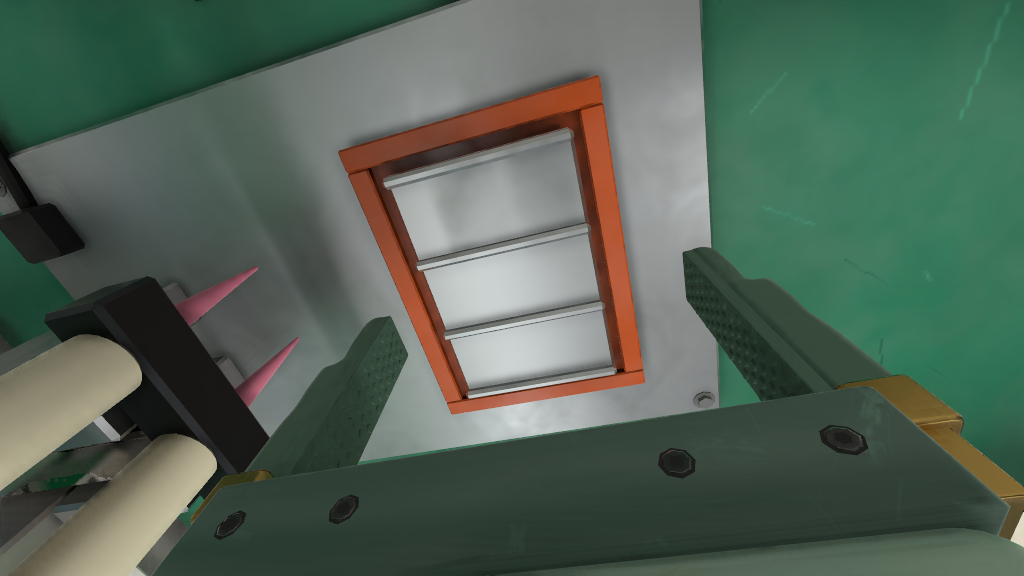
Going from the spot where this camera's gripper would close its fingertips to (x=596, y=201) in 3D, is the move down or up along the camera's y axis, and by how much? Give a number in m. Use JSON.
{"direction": "up", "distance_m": 0.053}

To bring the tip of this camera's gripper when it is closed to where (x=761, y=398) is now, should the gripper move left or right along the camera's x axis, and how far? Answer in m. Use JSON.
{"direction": "right", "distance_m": 0.052}

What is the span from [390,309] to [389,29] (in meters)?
0.158

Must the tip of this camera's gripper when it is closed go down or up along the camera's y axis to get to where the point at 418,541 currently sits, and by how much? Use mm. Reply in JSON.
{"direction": "down", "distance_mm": 27}

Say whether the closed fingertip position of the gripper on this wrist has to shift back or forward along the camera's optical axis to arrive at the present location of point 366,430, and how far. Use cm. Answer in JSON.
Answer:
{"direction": "back", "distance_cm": 2.8}

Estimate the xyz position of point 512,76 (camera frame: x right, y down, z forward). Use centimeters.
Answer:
(0.0, -10.5, 19.8)

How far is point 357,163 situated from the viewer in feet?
0.680

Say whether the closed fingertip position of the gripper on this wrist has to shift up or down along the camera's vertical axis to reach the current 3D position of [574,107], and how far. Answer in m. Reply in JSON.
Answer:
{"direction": "up", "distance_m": 0.094}

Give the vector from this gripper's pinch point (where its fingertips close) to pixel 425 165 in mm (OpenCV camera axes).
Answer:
(-54, -71, 55)

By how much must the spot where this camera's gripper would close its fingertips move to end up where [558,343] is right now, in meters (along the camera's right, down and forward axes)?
(0.021, 0.027, 0.096)

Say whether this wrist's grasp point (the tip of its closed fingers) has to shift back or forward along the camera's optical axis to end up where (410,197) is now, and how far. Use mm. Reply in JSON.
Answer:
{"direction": "forward", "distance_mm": 60}

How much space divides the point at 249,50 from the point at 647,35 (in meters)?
0.203

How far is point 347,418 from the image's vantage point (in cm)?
11.6

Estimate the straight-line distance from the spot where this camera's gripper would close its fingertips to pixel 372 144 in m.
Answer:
0.124

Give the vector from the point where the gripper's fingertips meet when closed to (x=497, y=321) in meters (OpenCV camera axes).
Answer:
(-0.017, 0.013, 0.087)

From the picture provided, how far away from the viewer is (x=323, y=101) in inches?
8.18

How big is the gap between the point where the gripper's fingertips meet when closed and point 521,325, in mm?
87

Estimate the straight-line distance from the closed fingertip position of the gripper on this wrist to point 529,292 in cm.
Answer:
8.1

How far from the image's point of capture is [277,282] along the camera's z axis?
10.16 inches

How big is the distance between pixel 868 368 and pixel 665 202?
6.33 inches
